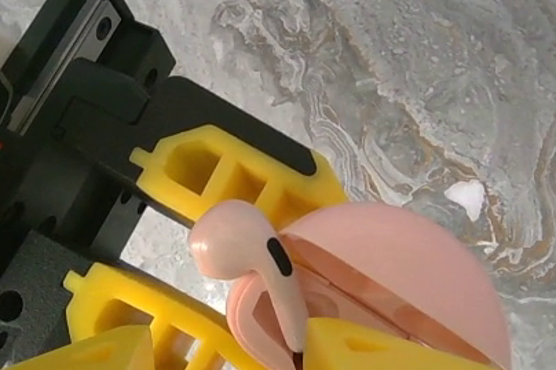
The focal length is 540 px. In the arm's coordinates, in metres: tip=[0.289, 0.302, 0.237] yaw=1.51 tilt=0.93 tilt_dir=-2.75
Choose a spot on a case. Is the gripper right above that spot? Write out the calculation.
Case: at (399, 273)
Going straight down, the gripper lands at: (262, 344)
Offset right in the picture ≈ 0.028 m
Offset up in the picture ≈ 0.012 m
Picture right, in the arm's axes = (cos(yaw), sin(yaw)) = (cos(1.51), sin(1.51)) = (0.061, 0.998)
Picture up, in the arm's axes = (-sin(yaw), cos(yaw)) = (-0.998, 0.061)
Move = offset right × picture right + offset up × picture up = 0.028 × (0.061, 0.998) + 0.012 × (-0.998, 0.061) = (-0.010, 0.029) m
New position = tip + move = (0.289, 0.302) + (-0.010, 0.029) = (0.279, 0.331) m
Length of the move = √((-0.010)² + 0.029²) = 0.031 m
Lined up (within 0.02 m)? 0.031 ≥ 0.02, so no
